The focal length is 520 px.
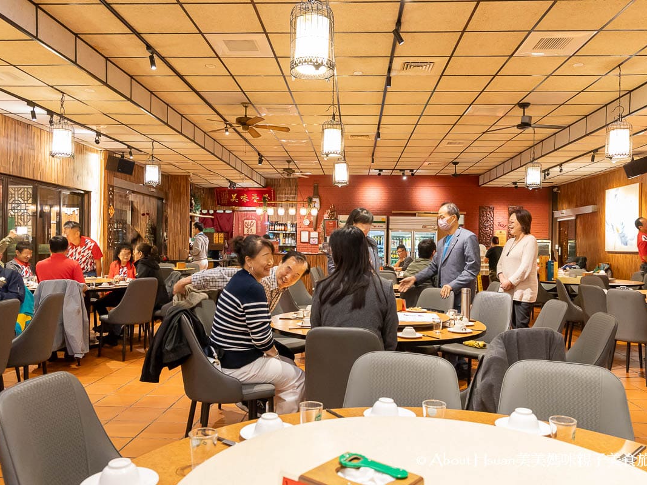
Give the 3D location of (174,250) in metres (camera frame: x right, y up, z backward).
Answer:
(-3.85, -0.20, -13.63)

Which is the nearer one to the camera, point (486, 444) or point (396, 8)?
point (486, 444)

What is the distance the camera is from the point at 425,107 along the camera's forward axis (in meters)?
7.79

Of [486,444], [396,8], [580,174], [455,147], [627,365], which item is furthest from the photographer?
[580,174]

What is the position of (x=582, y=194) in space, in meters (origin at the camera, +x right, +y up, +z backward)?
(6.74, 1.25, -13.55)

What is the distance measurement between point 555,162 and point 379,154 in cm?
371

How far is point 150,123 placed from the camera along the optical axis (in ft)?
26.5

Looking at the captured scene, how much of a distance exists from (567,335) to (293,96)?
5.33m

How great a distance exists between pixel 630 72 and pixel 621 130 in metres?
0.80

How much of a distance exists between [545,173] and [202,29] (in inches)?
374

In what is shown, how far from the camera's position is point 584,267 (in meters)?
12.5

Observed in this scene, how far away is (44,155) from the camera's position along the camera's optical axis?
8938mm

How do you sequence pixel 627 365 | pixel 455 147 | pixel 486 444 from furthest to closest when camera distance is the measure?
1. pixel 455 147
2. pixel 627 365
3. pixel 486 444

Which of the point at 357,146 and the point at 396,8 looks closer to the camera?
the point at 396,8

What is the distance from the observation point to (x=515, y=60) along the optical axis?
19.1 ft

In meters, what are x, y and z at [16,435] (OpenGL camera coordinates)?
(-0.87, -0.55, -1.50)

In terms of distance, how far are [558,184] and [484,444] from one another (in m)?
14.9

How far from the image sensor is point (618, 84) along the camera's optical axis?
665 centimetres

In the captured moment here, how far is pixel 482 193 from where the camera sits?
14.9m

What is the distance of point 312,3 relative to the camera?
2999 millimetres

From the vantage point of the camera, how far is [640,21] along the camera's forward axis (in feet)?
15.8

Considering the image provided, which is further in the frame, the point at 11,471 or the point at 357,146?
the point at 357,146

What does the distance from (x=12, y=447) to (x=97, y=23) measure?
4.65 m
